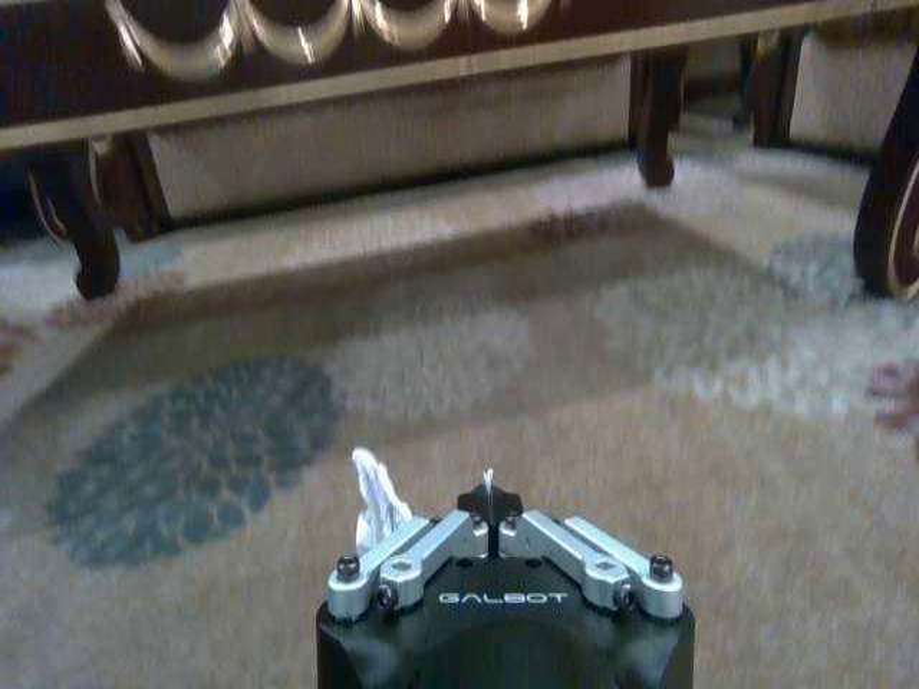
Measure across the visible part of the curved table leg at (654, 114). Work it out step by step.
Physical size ≈ 9.9 cm
Edge pixels: (640, 113), (677, 118)
Size in the image = √((677 - 640)² + (118 - 113)²) = 37 px
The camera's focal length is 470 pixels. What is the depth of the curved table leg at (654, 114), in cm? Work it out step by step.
Distance from the camera = focal length · physical size / size in the image = 470 · 9.9 / 37 = 125.8 cm
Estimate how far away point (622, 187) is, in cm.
135.9
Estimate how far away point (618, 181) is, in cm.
142.2
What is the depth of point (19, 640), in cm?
42.4
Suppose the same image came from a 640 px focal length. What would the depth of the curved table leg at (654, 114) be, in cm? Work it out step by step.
Distance from the camera = focal length · physical size / size in the image = 640 · 9.9 / 37 = 171.2 cm
